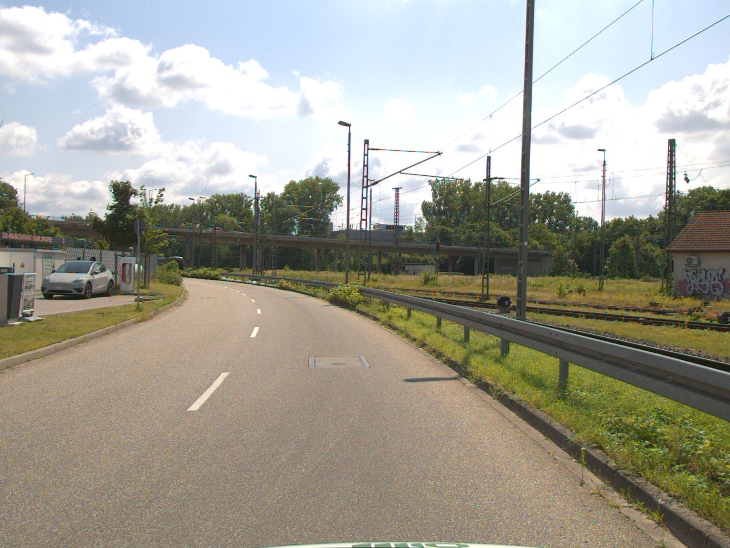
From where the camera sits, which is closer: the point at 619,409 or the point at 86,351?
the point at 619,409

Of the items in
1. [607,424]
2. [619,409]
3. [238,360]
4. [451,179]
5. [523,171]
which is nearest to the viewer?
[607,424]

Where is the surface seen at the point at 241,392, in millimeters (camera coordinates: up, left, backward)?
(-1442, 1574, -9432)

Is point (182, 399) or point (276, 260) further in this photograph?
point (276, 260)

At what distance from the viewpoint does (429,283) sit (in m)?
71.8

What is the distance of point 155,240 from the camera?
1790 inches

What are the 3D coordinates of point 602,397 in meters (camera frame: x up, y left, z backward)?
(-1.22, -2.47, -7.64)

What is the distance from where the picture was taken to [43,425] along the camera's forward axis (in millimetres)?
7458

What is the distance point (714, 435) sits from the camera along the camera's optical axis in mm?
5883

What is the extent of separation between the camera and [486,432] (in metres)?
7.06

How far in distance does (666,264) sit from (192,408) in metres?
58.4

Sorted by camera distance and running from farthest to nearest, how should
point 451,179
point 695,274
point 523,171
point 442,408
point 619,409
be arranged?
point 695,274
point 451,179
point 523,171
point 442,408
point 619,409

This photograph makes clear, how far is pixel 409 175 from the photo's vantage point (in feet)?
119

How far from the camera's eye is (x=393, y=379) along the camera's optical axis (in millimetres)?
10525

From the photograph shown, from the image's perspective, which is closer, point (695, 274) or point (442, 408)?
point (442, 408)

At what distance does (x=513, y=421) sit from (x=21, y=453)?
464 centimetres

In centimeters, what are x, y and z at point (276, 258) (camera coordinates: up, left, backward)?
(132, 795, -6653)

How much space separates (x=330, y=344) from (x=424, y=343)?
6.68 feet

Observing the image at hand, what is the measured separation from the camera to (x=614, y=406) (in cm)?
720

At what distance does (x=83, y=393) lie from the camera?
371 inches

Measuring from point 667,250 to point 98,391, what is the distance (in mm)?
51575

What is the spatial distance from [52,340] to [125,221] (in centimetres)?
2547

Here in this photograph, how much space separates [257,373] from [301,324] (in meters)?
10.3
